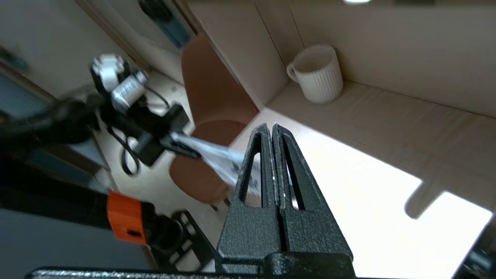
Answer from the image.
Q: Judging by the image, how wide do you think the ribbed white mug at (322, 90) is? Tell me briefly.
A: The estimated width of the ribbed white mug at (322, 90) is 93 millimeters.
Q: For this image, determine the depth of the ribbed white mug at (322, 90). Tell me briefly.
A: From the viewpoint of this photo, the ribbed white mug at (322, 90) is 538 millimeters away.
